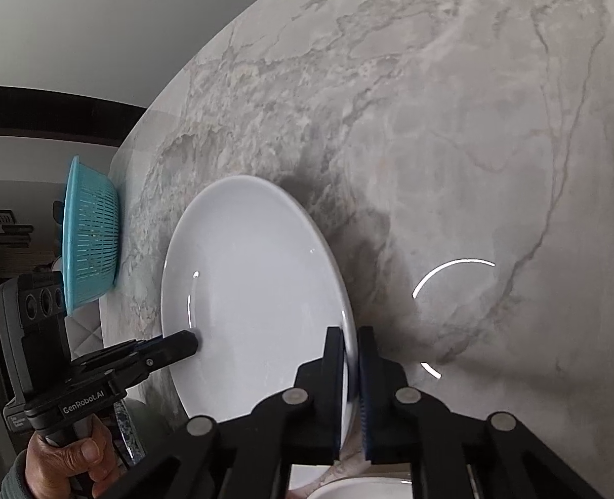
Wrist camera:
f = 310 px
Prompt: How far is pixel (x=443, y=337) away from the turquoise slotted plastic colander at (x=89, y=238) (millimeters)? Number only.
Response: 421

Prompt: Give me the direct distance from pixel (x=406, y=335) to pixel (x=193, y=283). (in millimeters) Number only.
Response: 149

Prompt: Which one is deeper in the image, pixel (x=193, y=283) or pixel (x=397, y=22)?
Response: pixel (x=193, y=283)

